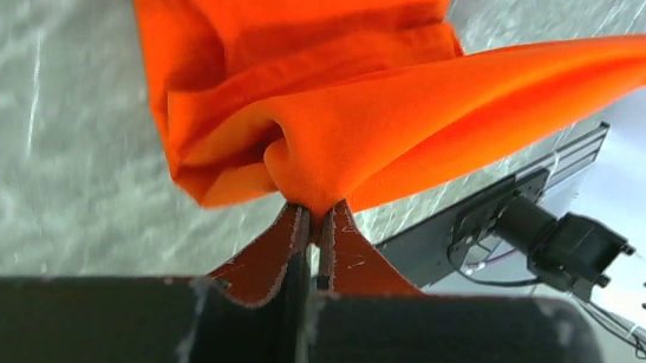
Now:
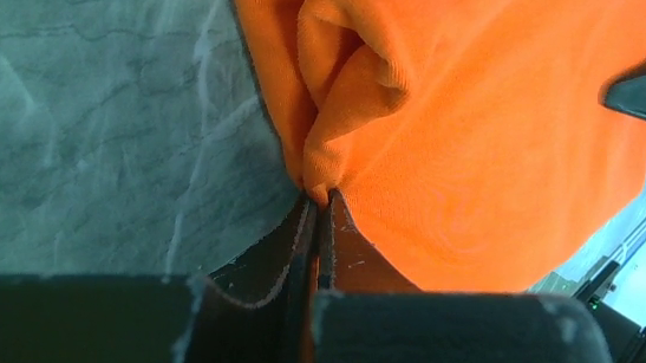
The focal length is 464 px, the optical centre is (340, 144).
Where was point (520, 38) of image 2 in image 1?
out of view
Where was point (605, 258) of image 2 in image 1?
[532, 163]
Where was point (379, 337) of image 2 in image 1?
on the gripper
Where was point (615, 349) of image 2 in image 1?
[528, 234]
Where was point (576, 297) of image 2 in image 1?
[500, 190]
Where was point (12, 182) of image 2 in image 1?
out of view
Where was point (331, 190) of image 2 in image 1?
moved
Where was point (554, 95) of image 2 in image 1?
out of view
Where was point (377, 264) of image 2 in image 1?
on the gripper
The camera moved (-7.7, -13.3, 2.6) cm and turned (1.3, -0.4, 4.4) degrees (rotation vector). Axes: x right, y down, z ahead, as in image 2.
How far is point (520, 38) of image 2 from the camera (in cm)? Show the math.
In image 1: out of view, so can't triangulate
Estimated depth ≈ 15.5 cm
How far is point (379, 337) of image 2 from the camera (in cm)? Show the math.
In image 1: it moves with the camera, so can't triangulate
Estimated depth ≈ 3.1 cm
